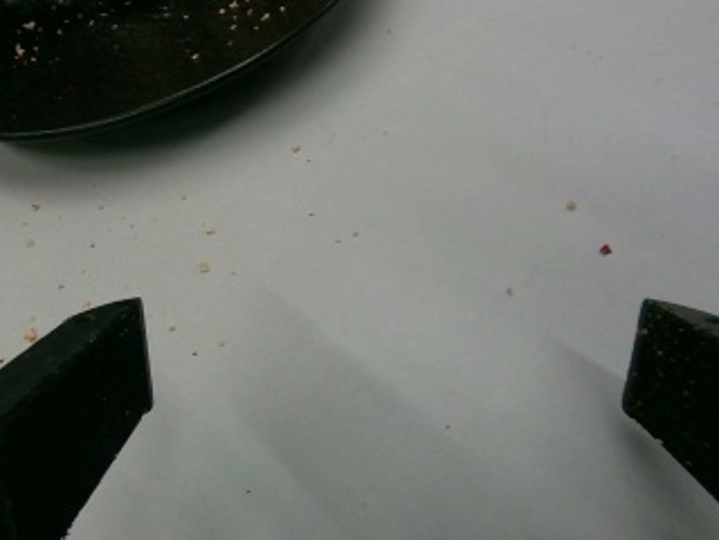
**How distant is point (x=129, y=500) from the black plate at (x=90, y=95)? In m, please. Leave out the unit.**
0.13

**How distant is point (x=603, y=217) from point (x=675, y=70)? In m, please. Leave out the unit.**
0.06

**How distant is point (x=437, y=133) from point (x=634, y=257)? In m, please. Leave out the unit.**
0.07

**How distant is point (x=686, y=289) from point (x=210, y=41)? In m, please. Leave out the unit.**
0.17

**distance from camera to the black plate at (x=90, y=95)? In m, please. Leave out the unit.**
0.16

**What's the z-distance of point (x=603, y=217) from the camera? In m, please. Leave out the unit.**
0.13

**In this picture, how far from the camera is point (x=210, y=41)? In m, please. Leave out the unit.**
0.18

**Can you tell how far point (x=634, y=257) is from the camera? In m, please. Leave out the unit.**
0.12

